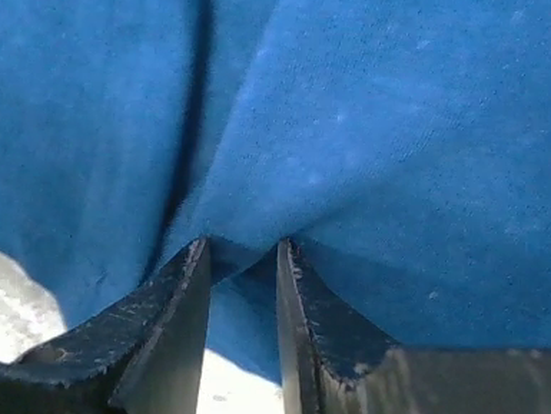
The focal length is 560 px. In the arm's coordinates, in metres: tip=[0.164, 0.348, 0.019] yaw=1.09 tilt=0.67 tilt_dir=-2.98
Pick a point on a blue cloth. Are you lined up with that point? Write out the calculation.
Blue cloth: pixel (420, 59)
Going straight down, the gripper lands at: (241, 254)
Gap right in the image ≈ 0.041 m
Gap up in the image ≈ 0.053 m
Image right, in the arm's axes = (cos(yaw), sin(yaw)) = (cos(1.09), sin(1.09)) = (0.462, 0.887)
Image up, in the arm's axes = (-sin(yaw), cos(yaw)) = (-0.887, 0.462)
Move = gap right · image right + gap up · image up = 0.041 · (0.462, 0.887) + 0.053 · (-0.887, 0.462) = (-0.028, 0.061) m
Target = tip + move = (0.164, 0.348) + (-0.028, 0.061) = (0.136, 0.409) m
Length of the move = √((-0.028)² + 0.061²) = 0.067 m
Lined up (within 0.02 m)? 0.067 ≥ 0.02, so no
